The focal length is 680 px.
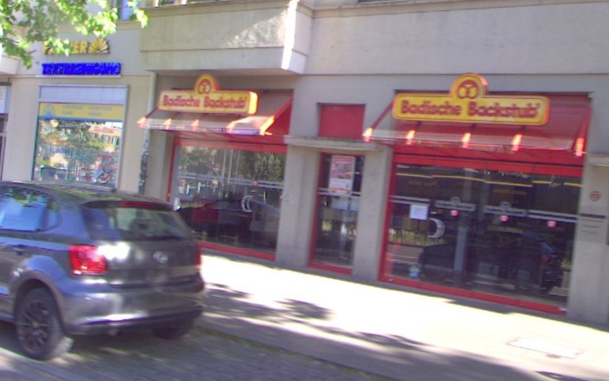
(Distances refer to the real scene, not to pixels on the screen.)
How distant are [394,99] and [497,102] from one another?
2.31 meters

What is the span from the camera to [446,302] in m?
10.7

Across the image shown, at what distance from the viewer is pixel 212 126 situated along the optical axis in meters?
15.0

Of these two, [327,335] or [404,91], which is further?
[404,91]

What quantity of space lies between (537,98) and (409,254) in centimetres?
562

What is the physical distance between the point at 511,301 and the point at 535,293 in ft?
11.6

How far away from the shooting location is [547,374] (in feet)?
22.2

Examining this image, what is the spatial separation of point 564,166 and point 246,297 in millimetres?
5288

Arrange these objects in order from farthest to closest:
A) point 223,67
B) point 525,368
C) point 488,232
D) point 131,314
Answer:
point 488,232 > point 223,67 > point 525,368 > point 131,314

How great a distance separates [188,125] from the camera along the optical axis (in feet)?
51.1

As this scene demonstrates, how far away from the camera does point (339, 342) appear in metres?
7.49

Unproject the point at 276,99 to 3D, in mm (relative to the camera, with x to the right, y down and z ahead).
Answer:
(-535, -1759, 13926)

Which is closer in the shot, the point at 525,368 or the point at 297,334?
the point at 525,368

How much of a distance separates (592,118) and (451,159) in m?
2.49

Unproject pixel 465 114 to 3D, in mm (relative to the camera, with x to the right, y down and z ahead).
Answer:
(2540, -1146, 10607)

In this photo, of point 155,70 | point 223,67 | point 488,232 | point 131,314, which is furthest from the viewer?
point 488,232

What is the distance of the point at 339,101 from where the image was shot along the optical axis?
1292 cm

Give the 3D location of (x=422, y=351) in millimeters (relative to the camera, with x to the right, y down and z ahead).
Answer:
(1306, 1701, 7314)

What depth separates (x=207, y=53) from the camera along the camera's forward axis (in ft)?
46.3

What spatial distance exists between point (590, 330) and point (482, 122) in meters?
3.38

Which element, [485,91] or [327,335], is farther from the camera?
[485,91]

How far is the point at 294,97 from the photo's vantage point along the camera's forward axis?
537 inches

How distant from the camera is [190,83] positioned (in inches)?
606
